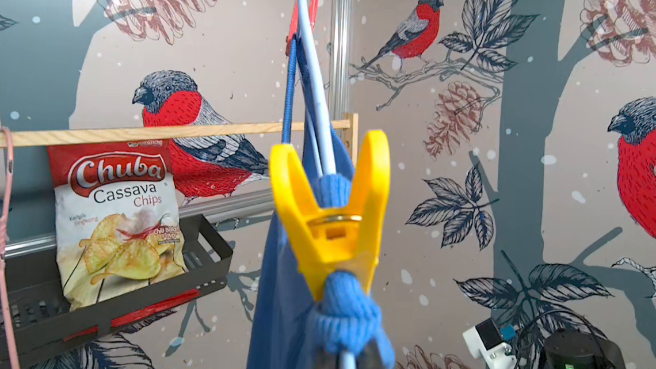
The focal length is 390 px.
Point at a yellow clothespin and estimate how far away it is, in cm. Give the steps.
Position in the image: (335, 236)
Opposite edges: (284, 224), (385, 209)
Apparent span = √((385 - 284)² + (224 - 209)²) = 102 px
True span ≈ 2.3 cm
Depth = focal length × true span / apparent span = 390 × 2.3 / 102 = 8.8 cm
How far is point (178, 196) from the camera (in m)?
0.758
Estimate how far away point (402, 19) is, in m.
0.893
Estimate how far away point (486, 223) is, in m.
0.795
